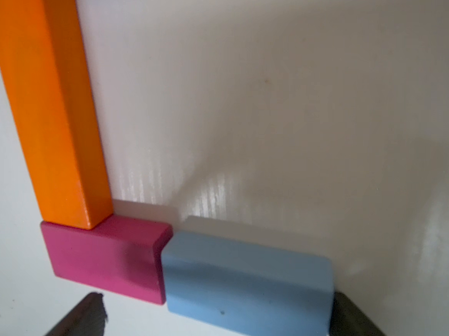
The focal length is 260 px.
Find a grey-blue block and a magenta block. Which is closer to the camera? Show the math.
Grey-blue block: at (256, 290), depth ≈ 8.9 cm
Magenta block: at (107, 256), depth ≈ 10.9 cm
Comparison: 8.9 < 10.9
Closer: grey-blue block
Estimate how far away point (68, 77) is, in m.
0.093
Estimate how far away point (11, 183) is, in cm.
13.2
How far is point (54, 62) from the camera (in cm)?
8.8
